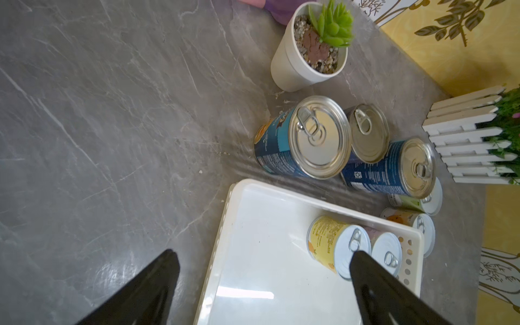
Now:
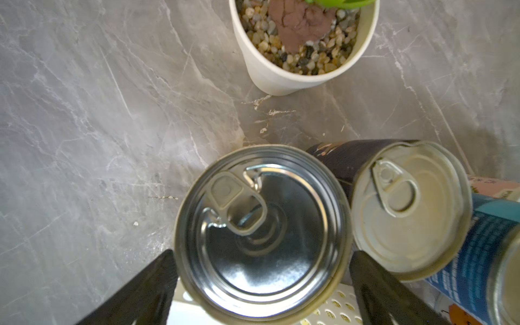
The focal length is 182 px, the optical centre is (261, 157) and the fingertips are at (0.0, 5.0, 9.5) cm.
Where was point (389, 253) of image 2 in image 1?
[363, 152]
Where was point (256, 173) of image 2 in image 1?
[314, 109]
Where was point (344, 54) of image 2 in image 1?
[333, 68]
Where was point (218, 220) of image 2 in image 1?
[302, 128]
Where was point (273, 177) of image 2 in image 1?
[320, 111]
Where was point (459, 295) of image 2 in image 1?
[389, 179]
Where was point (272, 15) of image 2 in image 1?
[304, 45]
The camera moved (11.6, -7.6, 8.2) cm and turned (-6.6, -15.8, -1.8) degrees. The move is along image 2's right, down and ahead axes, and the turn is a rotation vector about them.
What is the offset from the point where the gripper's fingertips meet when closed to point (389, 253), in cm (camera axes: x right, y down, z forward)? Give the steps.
Same point in image 1: (363, 152)
Lens distortion: small
Corrected for the turn = (363, 152) rotated by (6.6, 15.8, 1.8) degrees = (446, 132)
Shift in y = 132 - 253 = -121 px
Pixels from centre = 132 - 157 = -25 px
Depth = (focal length * move down - pixels from centre * move ahead) / shift = (182 * (-7.6) - (-25) * 8.2) / (-121) = (-1383.2 - (-205)) / (-121) = -1178.2 / (-121) = 9.7 cm
Right of the camera: about 6.9 cm
Down from the camera: about 4.9 cm
From the fingertips = (right, down, depth) - fingertips = (6.9, 4.9, 9.7) - (0.0, 5.0, 9.5) = (6.9, -0.1, 0.2) cm
Would closing now pinch that exact spot? no
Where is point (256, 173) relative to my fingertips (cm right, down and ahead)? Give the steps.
Same point in image 1: (314, 109)
Lens distortion: small
Corrected for the turn = (314, 109) rotated by (6.6, 15.8, 1.8) degrees = (381, 80)
Shift in x = 381 - 256 = 125 px
Pixels from centre = 381 - 261 = 120 px
Depth = (focal length * move right - pixels from centre * move ahead) / shift = (182 * 11.6 - 120 * 8.2) / 125 = (2111.2 - 984) / 125 = 1127.2 / 125 = 9.0 cm
Right of the camera = (x - centre x) * depth / focal length = (256 - 261) * 9.0 / 182 = -0.2 cm
Down from the camera = (y - centre y) * depth / focal length = (173 - 157) * 9.0 / 182 = 0.8 cm
From the fingertips = (right, down, depth) - fingertips = (-0.2, 0.8, 9.0) - (0.0, 5.0, 9.5) = (-0.2, -4.2, -0.5) cm
Would closing now pinch that exact spot? no
